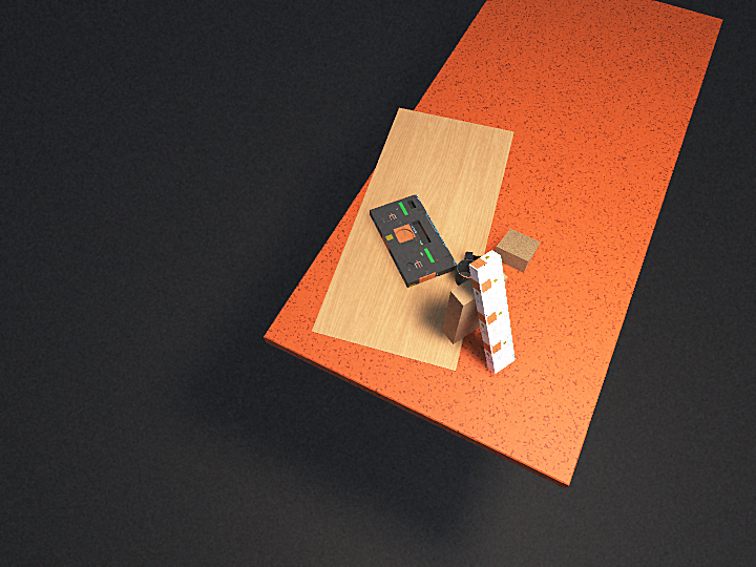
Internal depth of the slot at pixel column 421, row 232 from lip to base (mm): 12
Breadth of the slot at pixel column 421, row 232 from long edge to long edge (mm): 16
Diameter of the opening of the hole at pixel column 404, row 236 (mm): 35
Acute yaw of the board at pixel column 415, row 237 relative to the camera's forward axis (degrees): 22
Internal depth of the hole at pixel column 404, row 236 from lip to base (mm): 5
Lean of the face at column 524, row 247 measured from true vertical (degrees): 63
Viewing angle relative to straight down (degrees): 30
